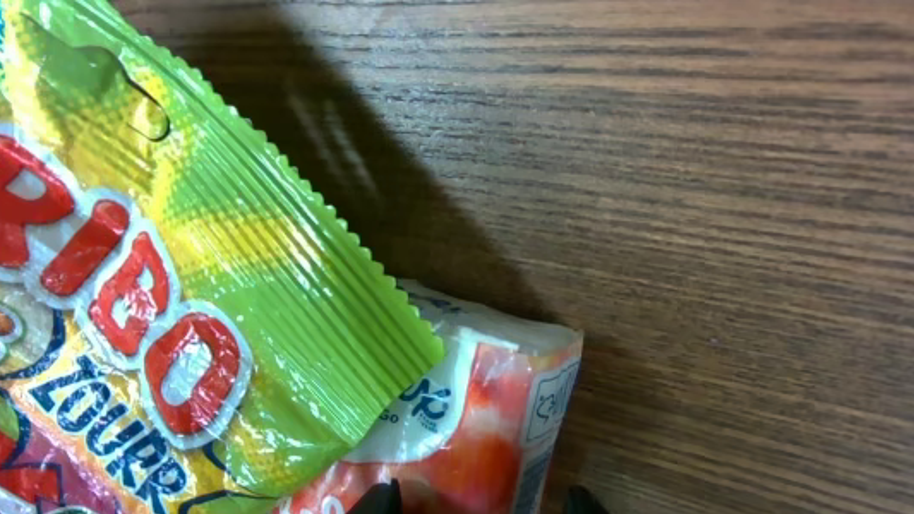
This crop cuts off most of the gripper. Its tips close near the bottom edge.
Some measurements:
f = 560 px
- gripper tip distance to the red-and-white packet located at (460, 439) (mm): 17
